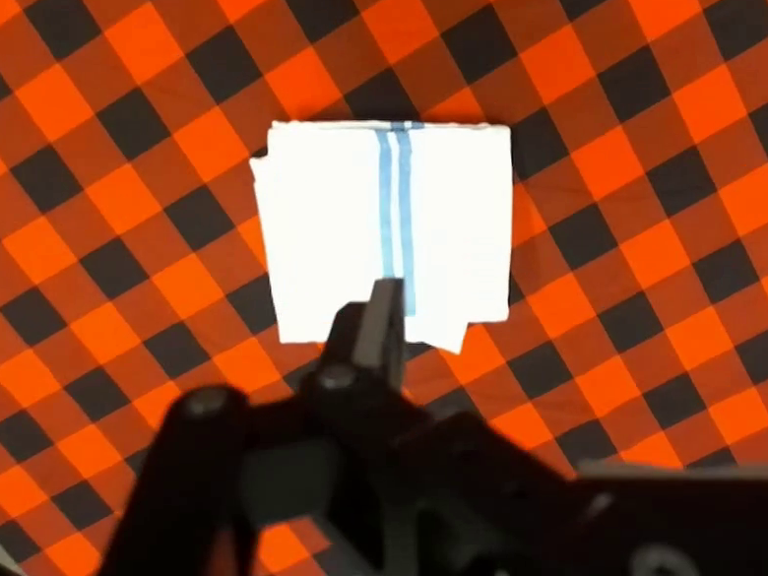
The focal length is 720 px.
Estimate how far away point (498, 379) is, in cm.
58.1
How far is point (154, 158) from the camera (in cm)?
52.6
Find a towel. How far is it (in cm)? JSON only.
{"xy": [381, 193], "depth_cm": 51.1}
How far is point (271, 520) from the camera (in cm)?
11.5
